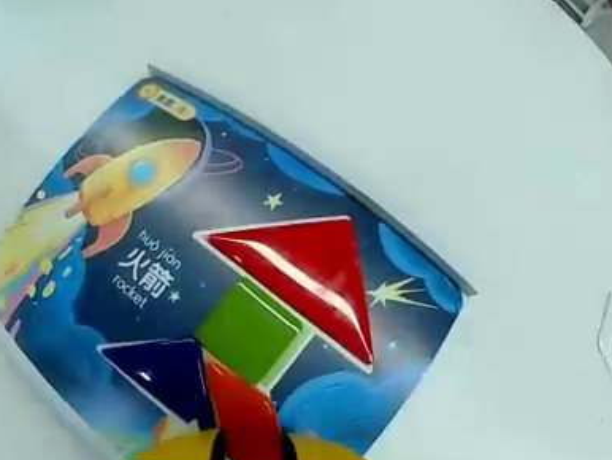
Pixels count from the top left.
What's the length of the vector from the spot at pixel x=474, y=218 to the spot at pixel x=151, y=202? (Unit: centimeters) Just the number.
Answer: 18.4
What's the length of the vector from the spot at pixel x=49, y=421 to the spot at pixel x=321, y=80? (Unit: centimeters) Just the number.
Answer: 25.9
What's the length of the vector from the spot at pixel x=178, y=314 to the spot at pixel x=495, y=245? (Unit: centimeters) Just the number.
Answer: 18.9
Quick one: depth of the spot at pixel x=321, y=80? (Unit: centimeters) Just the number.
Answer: 20.4
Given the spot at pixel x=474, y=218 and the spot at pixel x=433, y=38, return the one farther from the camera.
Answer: spot at pixel x=433, y=38
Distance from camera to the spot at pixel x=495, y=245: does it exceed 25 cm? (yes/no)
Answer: No.
